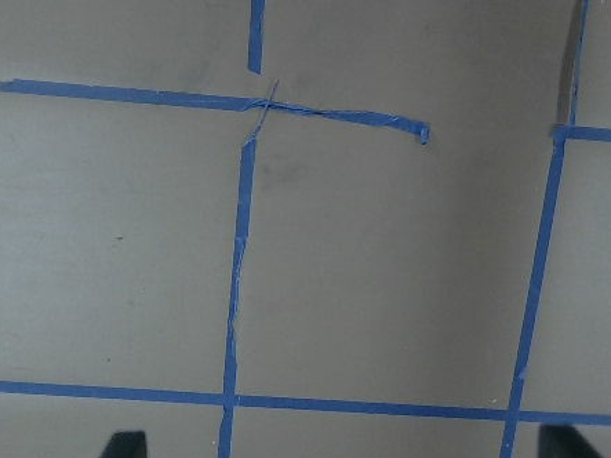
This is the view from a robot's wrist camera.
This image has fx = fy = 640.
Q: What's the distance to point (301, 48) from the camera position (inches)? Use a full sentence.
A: Looking through the camera, point (301, 48) is about 18.4 in away.
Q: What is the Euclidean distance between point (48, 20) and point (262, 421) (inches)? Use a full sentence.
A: A straight line from point (48, 20) to point (262, 421) would be 13.9 in long.
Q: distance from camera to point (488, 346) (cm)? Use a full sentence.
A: The estimated depth of point (488, 346) from the camera is 53.2 cm.
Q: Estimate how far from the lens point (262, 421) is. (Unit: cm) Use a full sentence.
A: From the lens, point (262, 421) is about 53.5 cm away.
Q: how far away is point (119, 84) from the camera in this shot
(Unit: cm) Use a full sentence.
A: The range from the camera to point (119, 84) is 46.5 cm.
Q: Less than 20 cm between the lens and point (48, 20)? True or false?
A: False
